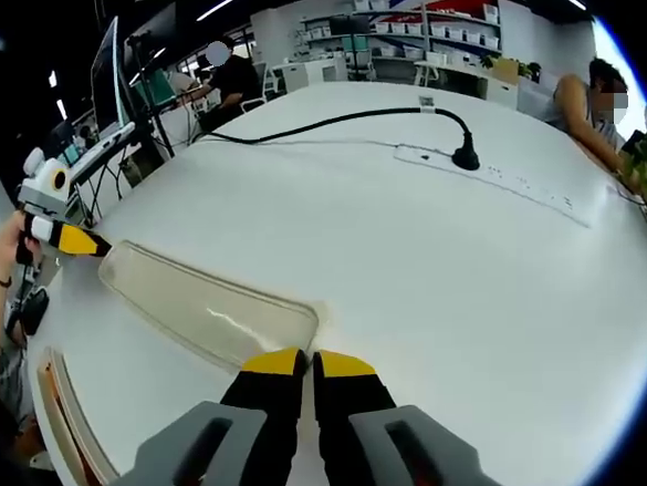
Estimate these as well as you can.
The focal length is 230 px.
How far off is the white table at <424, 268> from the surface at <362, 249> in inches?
approx. 2 in
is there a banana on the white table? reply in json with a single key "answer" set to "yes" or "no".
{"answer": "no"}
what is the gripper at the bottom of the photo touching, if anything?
its tips are at the near end of a shallow, pale, see-through tray or lid, and seem to be touching it.
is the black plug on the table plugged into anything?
yes, it's plugged into the white power strip on the table.
